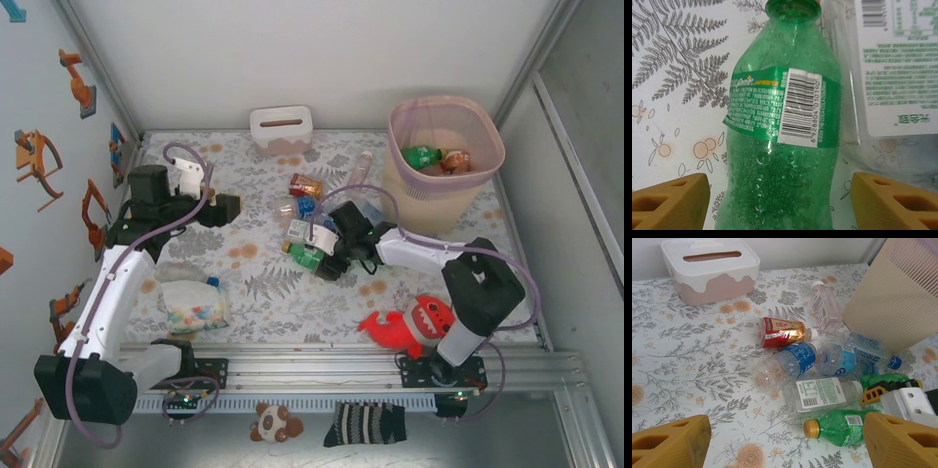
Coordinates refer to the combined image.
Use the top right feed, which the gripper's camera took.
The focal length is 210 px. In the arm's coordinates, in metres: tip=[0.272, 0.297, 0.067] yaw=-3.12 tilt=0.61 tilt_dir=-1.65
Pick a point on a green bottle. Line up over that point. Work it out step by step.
Green bottle: at (783, 140)
Spot straight below the gripper: (780, 183)
Error right in the image ≈ 0.000 m
Error up in the image ≈ 0.019 m
Image right, in the arm's axes = (cos(yaw), sin(yaw)) = (cos(-3.12), sin(-3.12)) = (-1.000, -0.022)
Image up, in the arm's axes = (-sin(yaw), cos(yaw)) = (0.022, -1.000)
Move = error right × image right + error up × image up = 0.000 × (-1.000, -0.022) + 0.019 × (0.022, -1.000) = (0.000, -0.019) m
Target = tip + move = (0.272, 0.297) + (0.000, -0.019) = (0.272, 0.278) m
Length of the move = √(0.000² + (-0.019)²) = 0.019 m
Lined up already (within 0.02 m)? 0.019 < 0.02, so yes
